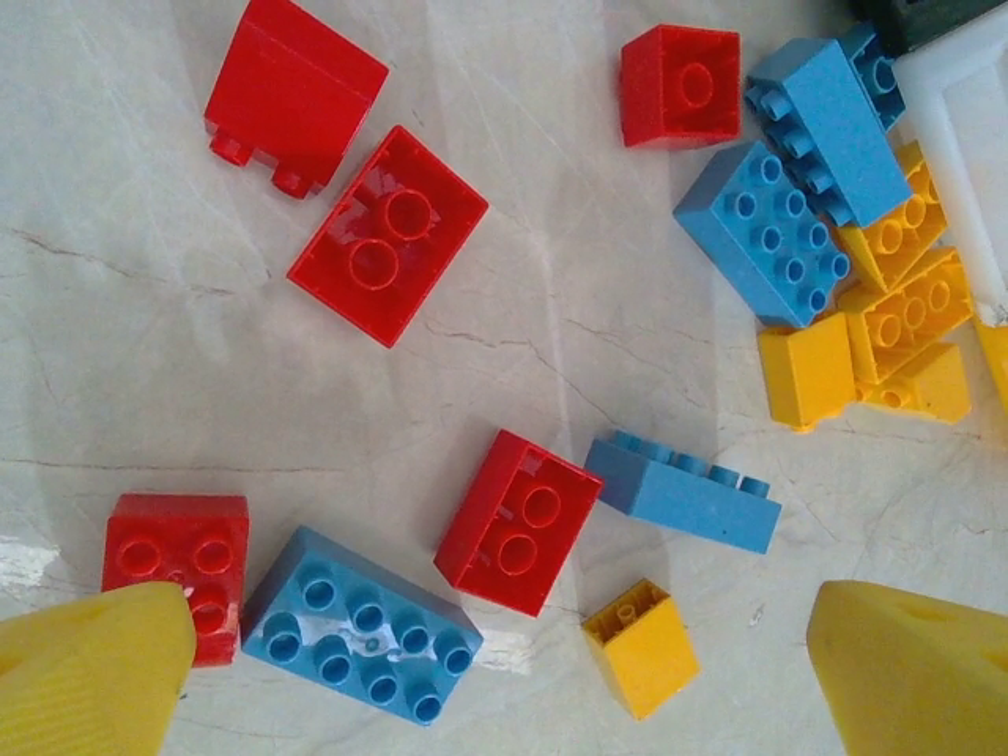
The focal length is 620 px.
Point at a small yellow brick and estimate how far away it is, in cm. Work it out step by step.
Location: (641, 646)
Edge pixels: (611, 605), (676, 692)
Apparent size = sqrt((676 - 611)^2 + (692 - 605)^2) = 109 px
Actual size: about 4.0 cm
Depth = focal length * actual size / apparent size = 620 * 4.0 / 109 = 22.8 cm
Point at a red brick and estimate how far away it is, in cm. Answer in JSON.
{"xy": [518, 522], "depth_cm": 18.9}
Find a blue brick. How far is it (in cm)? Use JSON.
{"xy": [359, 622], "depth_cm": 17.0}
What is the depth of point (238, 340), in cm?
16.8
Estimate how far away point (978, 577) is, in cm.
32.9
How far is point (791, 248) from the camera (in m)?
0.218
